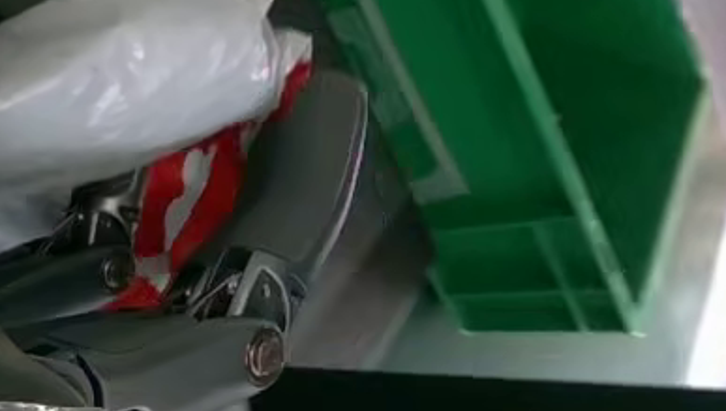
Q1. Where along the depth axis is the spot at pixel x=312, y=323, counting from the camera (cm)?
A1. ~37.1 centimetres.

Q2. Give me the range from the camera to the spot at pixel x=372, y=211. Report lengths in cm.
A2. ~41.7 centimetres.

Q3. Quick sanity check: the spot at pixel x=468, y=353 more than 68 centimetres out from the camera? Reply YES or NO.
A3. NO.

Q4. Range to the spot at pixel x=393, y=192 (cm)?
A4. ~43.2 centimetres.

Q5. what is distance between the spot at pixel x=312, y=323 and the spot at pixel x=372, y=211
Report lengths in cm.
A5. ~7.1 centimetres.

